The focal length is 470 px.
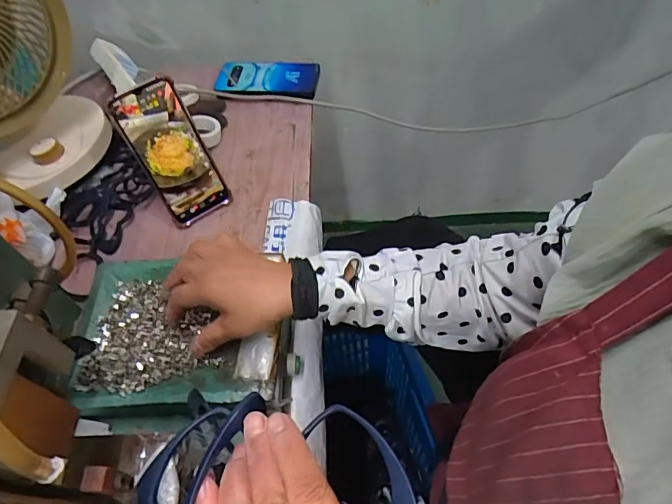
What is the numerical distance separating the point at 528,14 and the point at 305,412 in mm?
877

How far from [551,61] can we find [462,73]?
0.602 ft

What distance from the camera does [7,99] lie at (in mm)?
539

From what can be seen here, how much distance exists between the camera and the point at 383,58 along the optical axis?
1027 millimetres

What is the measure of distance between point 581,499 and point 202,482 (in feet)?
0.632

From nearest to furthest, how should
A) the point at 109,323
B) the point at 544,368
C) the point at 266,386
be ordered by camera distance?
the point at 544,368
the point at 266,386
the point at 109,323

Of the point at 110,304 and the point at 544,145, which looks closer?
the point at 110,304

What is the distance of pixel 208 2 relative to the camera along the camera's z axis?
0.911 meters

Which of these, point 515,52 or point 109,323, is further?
point 515,52

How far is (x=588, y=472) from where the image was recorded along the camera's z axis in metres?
0.236

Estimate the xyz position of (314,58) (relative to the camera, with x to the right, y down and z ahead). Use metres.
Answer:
(-0.051, -0.458, 1.101)

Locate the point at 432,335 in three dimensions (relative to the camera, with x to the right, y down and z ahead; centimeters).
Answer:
(9.1, 7.9, 44.1)

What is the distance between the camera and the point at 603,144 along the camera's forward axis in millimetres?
1218

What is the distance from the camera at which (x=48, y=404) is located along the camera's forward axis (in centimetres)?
20.6

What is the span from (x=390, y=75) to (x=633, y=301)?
36.69 inches

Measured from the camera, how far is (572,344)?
0.883 feet

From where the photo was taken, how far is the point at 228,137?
0.686 m

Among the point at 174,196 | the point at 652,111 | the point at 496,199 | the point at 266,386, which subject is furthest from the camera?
the point at 496,199

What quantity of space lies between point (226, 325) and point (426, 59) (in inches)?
33.40

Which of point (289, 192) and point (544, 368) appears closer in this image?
point (544, 368)

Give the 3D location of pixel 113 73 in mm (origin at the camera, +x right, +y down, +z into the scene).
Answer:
(-334, -268, 700)

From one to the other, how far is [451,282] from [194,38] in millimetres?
865

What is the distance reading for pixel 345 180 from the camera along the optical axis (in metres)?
1.270
